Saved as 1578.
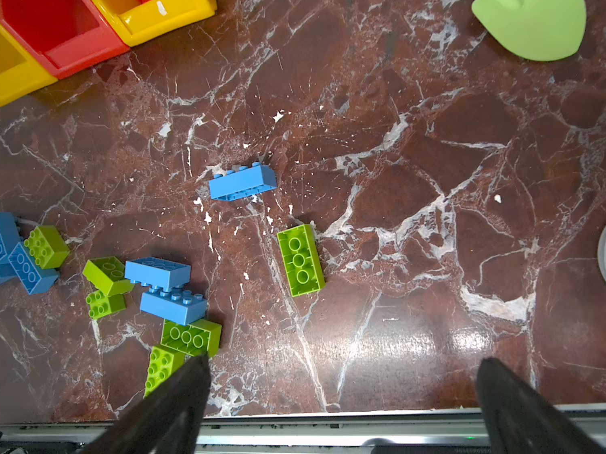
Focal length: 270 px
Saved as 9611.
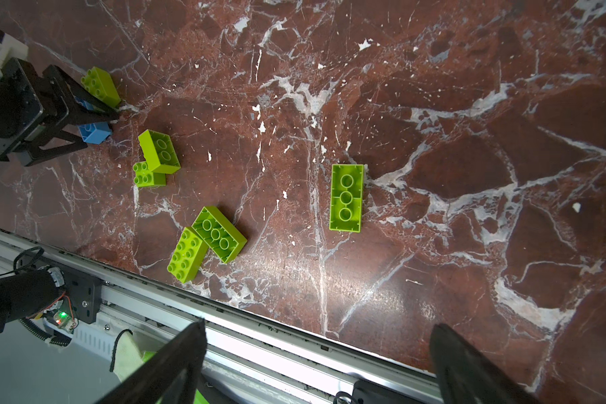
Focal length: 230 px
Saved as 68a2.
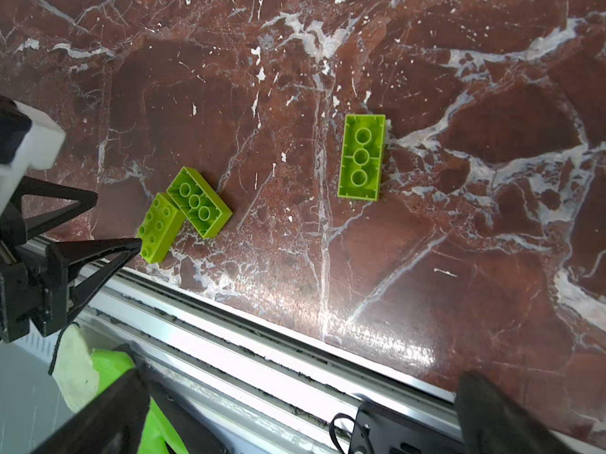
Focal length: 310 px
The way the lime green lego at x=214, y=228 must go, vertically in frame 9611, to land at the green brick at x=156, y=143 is up.
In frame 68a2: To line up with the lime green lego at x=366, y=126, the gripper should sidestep right.
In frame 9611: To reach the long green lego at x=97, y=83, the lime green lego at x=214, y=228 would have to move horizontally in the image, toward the left.
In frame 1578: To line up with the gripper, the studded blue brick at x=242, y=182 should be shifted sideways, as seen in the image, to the right.
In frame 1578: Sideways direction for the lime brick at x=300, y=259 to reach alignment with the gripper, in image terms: right.
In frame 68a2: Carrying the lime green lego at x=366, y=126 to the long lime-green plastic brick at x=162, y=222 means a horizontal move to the left in the frame.
